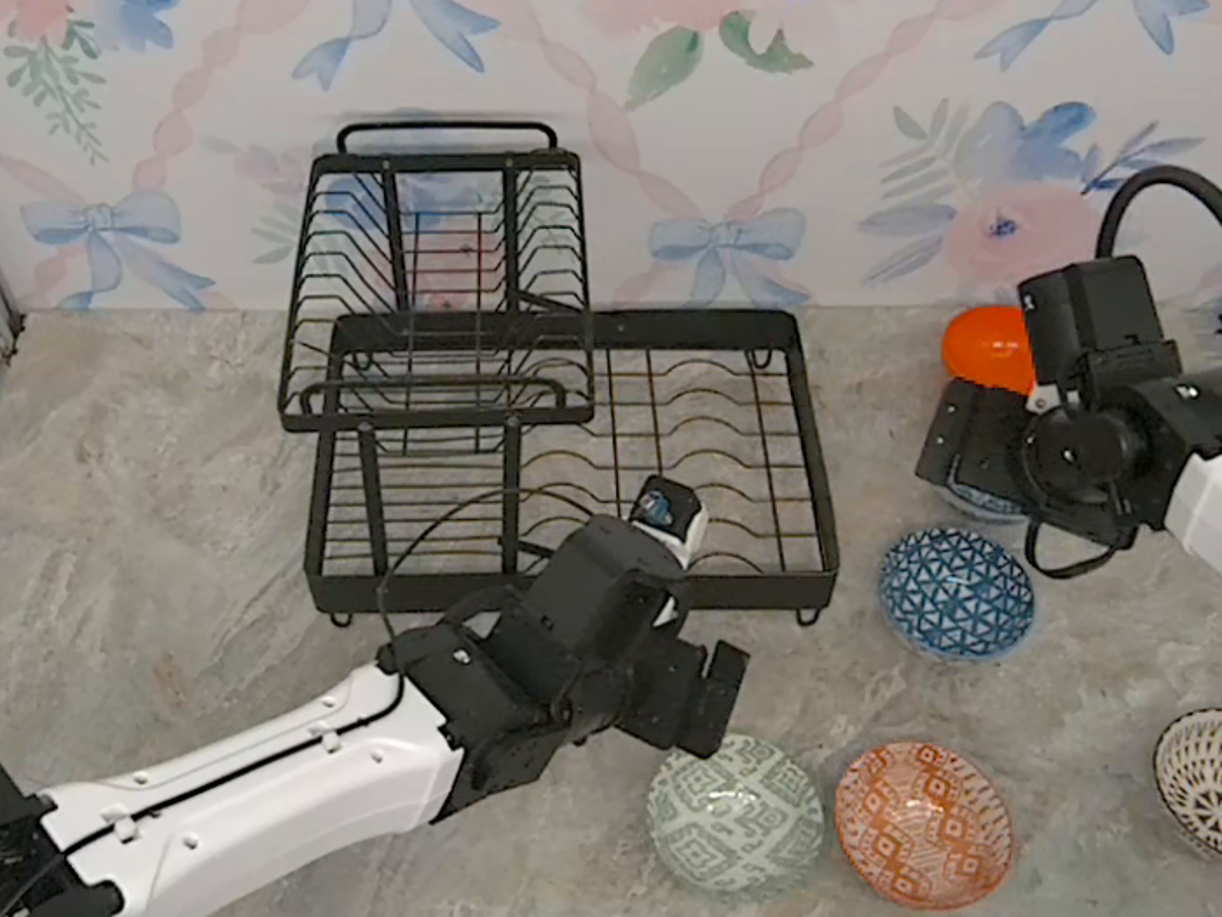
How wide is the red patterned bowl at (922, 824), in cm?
12.1
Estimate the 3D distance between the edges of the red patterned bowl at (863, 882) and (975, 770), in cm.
10.8
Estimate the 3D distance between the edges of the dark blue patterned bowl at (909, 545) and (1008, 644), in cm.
10.4
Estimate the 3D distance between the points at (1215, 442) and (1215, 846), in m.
0.442
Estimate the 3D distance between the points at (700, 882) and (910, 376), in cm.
52.3
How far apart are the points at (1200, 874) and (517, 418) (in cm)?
56.6
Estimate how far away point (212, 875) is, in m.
0.486
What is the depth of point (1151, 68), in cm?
105.3
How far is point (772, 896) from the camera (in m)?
0.885
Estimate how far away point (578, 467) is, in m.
1.104
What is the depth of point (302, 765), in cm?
53.2
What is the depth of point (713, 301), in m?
1.258
